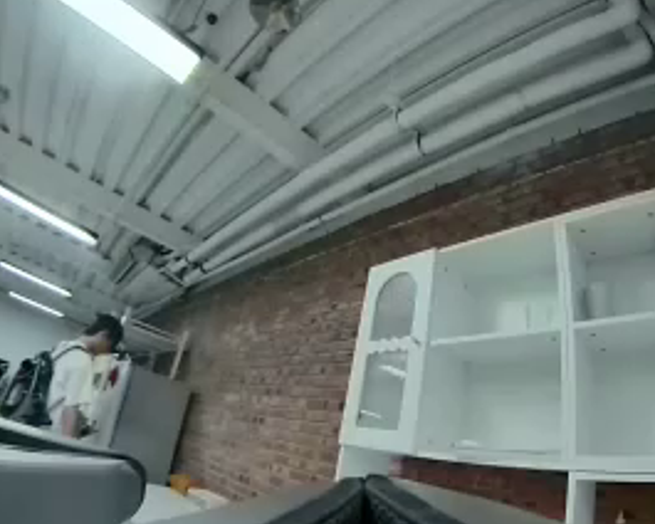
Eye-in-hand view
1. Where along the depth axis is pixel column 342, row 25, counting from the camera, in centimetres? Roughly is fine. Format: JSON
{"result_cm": 158}
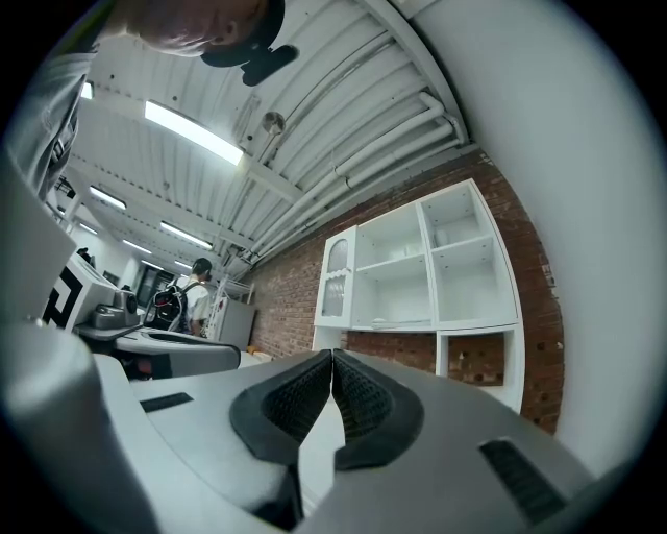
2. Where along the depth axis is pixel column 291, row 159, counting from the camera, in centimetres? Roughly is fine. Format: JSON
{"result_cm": 154}
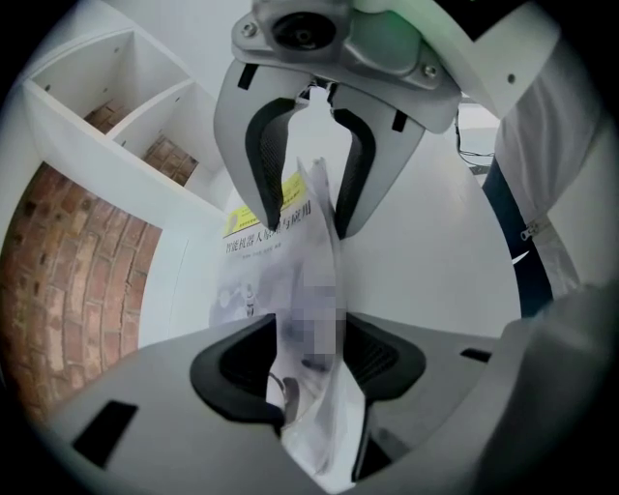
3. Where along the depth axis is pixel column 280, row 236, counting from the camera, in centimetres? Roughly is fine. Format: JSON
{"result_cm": 14}
